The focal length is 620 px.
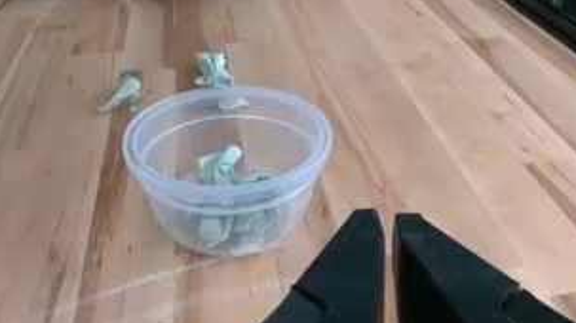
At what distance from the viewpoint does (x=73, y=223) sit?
0.345 meters

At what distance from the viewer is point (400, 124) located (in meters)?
0.436

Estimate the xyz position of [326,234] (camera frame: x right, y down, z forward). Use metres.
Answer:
(0.021, 0.039, 0.337)

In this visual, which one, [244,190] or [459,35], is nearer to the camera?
[244,190]

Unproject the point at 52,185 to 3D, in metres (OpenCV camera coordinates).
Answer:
(-0.137, 0.013, 0.373)

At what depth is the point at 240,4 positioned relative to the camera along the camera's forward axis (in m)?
0.638

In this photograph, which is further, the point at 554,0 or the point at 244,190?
the point at 554,0

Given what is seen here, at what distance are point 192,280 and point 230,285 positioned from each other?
0.019 m

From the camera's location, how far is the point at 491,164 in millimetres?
394

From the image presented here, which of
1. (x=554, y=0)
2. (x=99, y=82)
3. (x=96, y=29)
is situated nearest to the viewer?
(x=99, y=82)

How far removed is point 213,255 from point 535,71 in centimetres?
34.0

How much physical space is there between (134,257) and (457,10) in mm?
463

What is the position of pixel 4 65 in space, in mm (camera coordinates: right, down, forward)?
(-227, -78, 509)

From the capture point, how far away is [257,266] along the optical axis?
31.6cm

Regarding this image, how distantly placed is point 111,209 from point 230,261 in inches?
3.21

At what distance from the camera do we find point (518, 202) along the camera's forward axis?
35.9 centimetres

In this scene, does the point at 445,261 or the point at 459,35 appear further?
the point at 459,35

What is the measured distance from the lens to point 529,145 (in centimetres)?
41.2

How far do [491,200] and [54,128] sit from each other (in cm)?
29.0

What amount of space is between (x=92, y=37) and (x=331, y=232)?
33.5 centimetres

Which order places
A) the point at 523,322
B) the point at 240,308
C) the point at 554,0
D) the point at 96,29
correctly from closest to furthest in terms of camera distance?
the point at 523,322 < the point at 240,308 < the point at 96,29 < the point at 554,0

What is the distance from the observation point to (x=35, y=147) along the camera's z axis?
16.01 inches

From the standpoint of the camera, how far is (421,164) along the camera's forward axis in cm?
39.4
